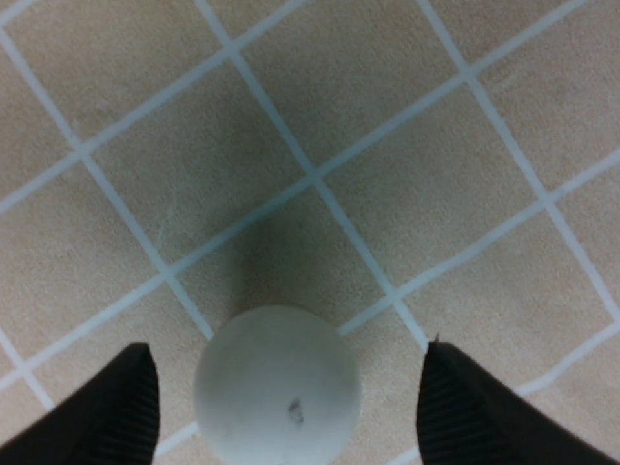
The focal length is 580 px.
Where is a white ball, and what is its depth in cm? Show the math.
Position in the image: (276, 380)
Edge pixels: (194, 385), (360, 385)
Span in pixels = 360 - 194 = 166 px
Real span ~ 3.7 cm
Distance = focal length * real span / span in pixels = 580 * 3.7 / 166 = 12.9 cm
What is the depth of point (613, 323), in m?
0.15
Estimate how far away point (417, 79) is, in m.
0.15
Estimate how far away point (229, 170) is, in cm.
15.1
